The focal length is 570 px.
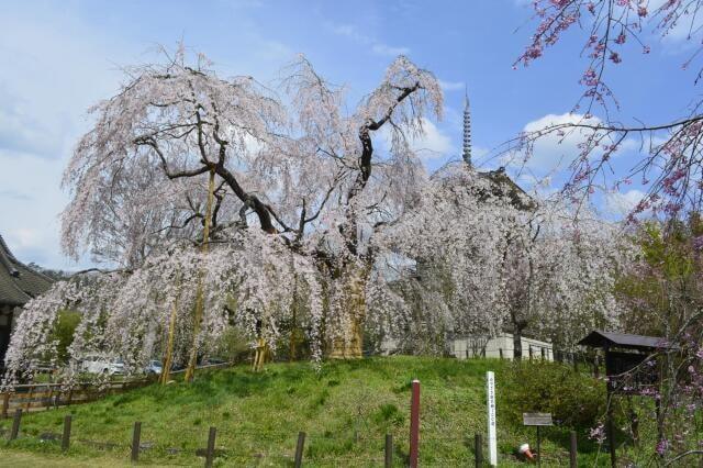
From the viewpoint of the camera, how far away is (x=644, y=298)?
18516 millimetres

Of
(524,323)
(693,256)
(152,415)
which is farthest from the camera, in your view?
(524,323)

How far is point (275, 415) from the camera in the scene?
12570mm

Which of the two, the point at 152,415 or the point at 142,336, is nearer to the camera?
the point at 152,415

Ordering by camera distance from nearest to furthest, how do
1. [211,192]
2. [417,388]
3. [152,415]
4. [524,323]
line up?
[417,388]
[152,415]
[211,192]
[524,323]

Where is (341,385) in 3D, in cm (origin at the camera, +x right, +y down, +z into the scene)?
(-25, 369, 1386)

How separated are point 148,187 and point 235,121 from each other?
4.26m

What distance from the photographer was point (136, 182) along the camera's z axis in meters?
18.6

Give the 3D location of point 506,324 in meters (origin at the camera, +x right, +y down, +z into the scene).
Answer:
(6.21, 3.62, 22.69)

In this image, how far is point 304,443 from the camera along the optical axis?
1077 cm

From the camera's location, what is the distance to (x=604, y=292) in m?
18.2

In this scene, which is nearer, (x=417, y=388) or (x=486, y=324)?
(x=417, y=388)

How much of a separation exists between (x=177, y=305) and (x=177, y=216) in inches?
275

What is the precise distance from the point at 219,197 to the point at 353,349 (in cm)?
646

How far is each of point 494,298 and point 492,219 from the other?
2.60 meters

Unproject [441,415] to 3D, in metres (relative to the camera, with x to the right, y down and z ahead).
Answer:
(1.92, 3.90, 12.20)

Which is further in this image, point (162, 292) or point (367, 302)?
point (367, 302)

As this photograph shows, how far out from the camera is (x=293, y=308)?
1806 cm

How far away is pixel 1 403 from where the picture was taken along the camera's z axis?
55.3 ft

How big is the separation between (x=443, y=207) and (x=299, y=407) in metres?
8.25

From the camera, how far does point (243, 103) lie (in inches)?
636

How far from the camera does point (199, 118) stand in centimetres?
1568

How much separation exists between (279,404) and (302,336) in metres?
9.18
